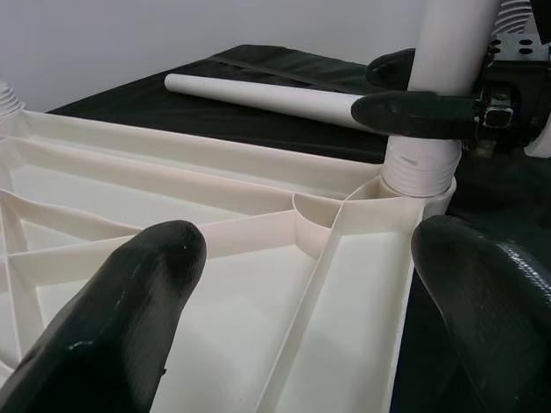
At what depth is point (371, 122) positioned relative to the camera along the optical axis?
222 mm

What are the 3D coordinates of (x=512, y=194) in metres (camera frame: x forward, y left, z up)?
(0.271, -0.182, 0.009)

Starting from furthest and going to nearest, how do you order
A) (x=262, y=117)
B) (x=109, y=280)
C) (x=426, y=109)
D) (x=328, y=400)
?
(x=262, y=117) → (x=426, y=109) → (x=328, y=400) → (x=109, y=280)

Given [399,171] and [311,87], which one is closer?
[399,171]

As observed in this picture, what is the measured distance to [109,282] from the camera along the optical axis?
0.07m

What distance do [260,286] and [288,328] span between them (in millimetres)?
43

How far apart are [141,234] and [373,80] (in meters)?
0.23

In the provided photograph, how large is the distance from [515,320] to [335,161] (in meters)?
0.21

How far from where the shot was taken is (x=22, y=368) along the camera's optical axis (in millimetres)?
57

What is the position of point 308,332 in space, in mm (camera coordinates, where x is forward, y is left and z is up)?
(178, -17, -63)

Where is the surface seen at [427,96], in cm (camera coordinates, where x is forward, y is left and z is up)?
(20.2, -8.7, 6.3)

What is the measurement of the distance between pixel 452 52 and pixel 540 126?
60 mm

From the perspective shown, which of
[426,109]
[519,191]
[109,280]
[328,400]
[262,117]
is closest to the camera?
[109,280]

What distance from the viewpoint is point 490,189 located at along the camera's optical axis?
0.28 metres

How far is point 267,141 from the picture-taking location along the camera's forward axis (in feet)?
1.17

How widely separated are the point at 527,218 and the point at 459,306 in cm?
22.0

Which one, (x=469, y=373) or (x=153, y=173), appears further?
(x=153, y=173)

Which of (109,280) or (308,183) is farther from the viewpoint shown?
(308,183)

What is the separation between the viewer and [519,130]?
0.19 meters

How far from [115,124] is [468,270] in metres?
0.33

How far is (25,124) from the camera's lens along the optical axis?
0.37 meters

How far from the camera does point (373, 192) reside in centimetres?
24.3

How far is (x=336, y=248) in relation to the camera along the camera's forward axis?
8.75 inches
